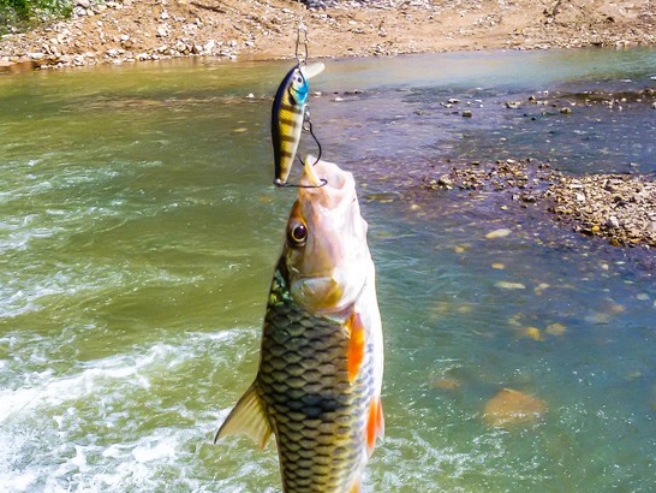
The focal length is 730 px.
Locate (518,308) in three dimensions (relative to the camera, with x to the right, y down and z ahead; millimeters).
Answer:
(1880, 610, 7190)

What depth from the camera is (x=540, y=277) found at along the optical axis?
307 inches

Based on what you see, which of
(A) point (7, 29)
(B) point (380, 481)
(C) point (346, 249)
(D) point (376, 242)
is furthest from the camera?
(A) point (7, 29)

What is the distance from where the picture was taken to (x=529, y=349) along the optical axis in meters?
6.46

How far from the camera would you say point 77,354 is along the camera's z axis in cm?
690

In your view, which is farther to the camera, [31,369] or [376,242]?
[376,242]

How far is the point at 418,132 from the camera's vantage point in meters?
14.8

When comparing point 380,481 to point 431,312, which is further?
point 431,312

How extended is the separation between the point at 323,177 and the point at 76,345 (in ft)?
17.6

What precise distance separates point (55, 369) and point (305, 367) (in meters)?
4.91

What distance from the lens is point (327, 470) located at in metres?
2.54

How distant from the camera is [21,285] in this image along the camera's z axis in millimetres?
8509

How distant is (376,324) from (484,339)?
14.5 feet

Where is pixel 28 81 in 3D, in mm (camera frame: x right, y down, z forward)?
(-9971, -5497, 24099)

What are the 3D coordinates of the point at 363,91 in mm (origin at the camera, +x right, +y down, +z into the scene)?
(980, -4271, 20027)

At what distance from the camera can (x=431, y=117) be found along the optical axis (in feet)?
53.2

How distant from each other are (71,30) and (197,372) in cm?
2653

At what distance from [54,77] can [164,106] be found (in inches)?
316

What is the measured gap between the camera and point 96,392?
625 centimetres

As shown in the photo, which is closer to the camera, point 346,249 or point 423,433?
point 346,249

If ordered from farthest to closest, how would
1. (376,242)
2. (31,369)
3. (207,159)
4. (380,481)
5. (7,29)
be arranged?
(7,29), (207,159), (376,242), (31,369), (380,481)

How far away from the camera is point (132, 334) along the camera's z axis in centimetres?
721

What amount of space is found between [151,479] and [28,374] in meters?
2.09
